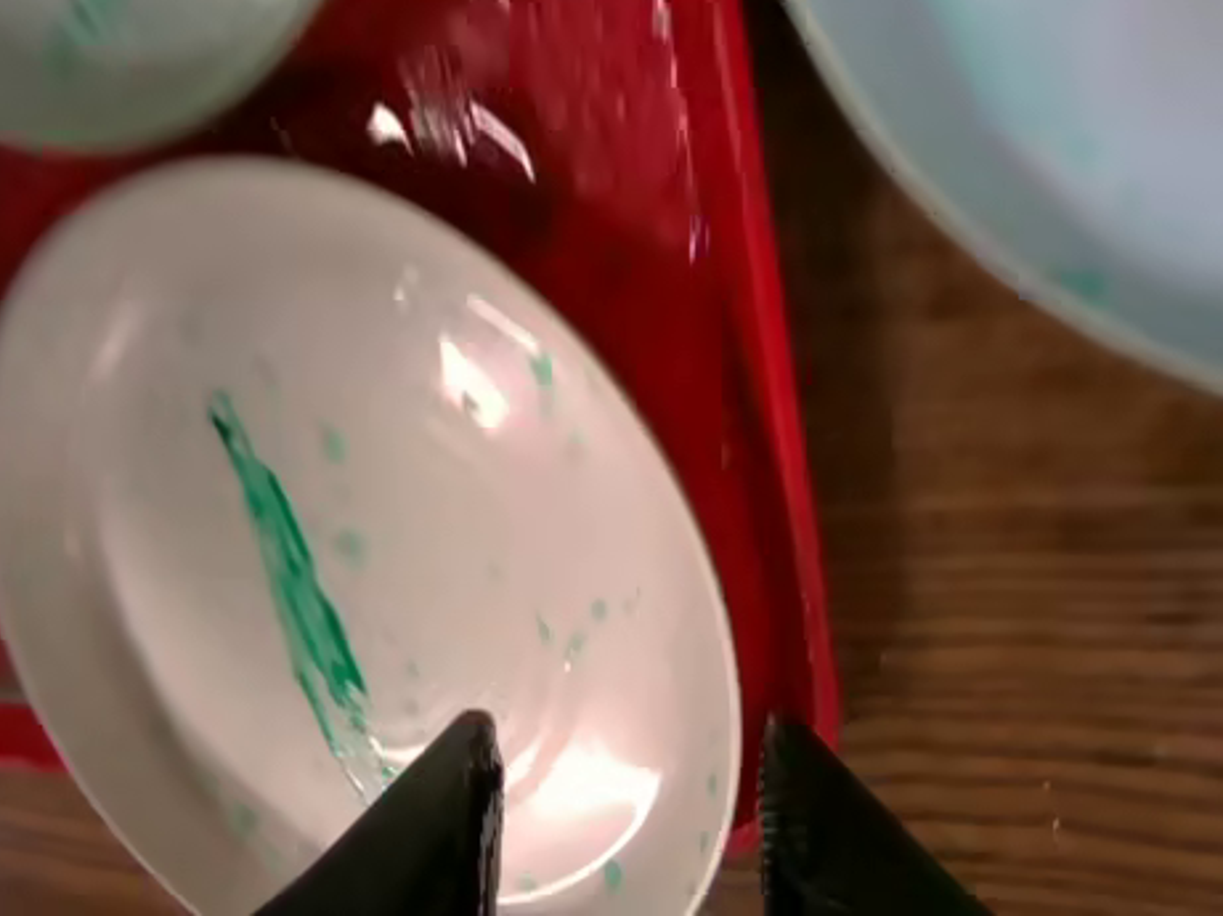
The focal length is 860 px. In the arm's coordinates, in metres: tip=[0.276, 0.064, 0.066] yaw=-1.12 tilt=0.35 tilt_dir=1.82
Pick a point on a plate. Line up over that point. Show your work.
Plate: pixel (293, 588)
Where the gripper would land: (766, 485)
Gap right in the picture: about -0.112 m
Gap up in the picture: about -0.043 m
Picture right, in the arm's axes = (cos(yaw), sin(yaw)) = (cos(-1.12), sin(-1.12)) = (0.436, -0.900)
Picture up, in the arm's axes = (-sin(yaw), cos(yaw)) = (0.900, 0.436)
Move = gap right * picture right + gap up * picture up = -0.112 * (0.436, -0.900) + (-0.043) * (0.900, 0.436) = (-0.088, 0.082) m
Goal = tip + move = (0.276, 0.064) + (-0.088, 0.082) = (0.188, 0.146) m
Distance to move = sqrt((-0.088)^2 + 0.082^2) = 0.120 m
Lined up to begin with (within 0.02 m)? 0.120 >= 0.02, so no
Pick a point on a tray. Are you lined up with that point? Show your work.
Tray: pixel (515, 88)
Where the gripper would land: (766, 485)
Gap right in the picture: about -0.051 m
Gap up in the picture: about 0.069 m
Picture right, in the arm's axes = (cos(yaw), sin(yaw)) = (cos(-1.12), sin(-1.12)) = (0.436, -0.900)
Picture up, in the arm's axes = (-sin(yaw), cos(yaw)) = (0.900, 0.436)
Move = gap right * picture right + gap up * picture up = -0.051 * (0.436, -0.900) + 0.069 * (0.900, 0.436) = (0.040, 0.076) m
Goal = tip + move = (0.276, 0.064) + (0.040, 0.076) = (0.316, 0.140) m
Distance to move = sqrt(0.040^2 + 0.076^2) = 0.086 m
Lined up (within 0.02 m)? 0.086 >= 0.02, so no
